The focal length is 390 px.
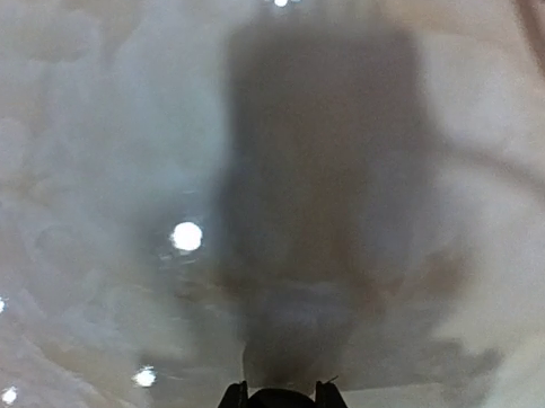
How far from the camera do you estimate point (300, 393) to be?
0.094 metres

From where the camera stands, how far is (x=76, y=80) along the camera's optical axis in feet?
0.235

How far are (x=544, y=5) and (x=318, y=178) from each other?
0.182ft

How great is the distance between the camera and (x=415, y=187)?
0.247 ft

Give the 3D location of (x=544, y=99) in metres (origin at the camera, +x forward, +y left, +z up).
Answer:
(0.065, -0.058, 0.022)

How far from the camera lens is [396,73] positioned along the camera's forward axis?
6.7cm

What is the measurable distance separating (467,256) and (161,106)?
0.074 meters

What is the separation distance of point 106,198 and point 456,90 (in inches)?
3.05

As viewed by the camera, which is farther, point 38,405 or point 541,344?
point 38,405

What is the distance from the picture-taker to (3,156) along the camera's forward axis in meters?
0.079

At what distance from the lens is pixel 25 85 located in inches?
2.85

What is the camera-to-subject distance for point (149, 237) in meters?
0.084

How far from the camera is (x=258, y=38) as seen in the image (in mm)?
67

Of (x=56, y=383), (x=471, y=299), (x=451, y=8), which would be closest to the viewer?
(x=451, y=8)

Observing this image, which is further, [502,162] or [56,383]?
[56,383]

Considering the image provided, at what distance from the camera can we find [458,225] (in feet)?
0.255

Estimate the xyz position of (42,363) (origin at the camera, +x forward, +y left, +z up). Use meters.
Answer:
(0.107, 0.079, -0.054)

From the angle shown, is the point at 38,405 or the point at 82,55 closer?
the point at 82,55

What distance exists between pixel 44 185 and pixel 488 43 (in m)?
0.102

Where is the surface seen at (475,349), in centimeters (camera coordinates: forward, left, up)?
(9.1, -5.6, -4.1)

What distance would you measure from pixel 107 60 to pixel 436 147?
69 millimetres

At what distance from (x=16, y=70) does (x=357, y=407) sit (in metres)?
0.128

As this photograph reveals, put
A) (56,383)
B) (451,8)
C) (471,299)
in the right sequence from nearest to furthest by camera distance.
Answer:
(451,8) → (471,299) → (56,383)
